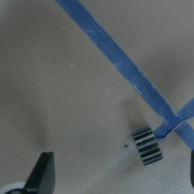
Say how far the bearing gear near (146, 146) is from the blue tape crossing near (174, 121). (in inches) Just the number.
0.9
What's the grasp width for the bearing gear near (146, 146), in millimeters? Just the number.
13
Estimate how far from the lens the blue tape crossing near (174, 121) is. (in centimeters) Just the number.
15.5
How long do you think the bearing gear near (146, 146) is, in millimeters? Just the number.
23
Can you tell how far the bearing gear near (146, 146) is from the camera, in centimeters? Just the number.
15.1
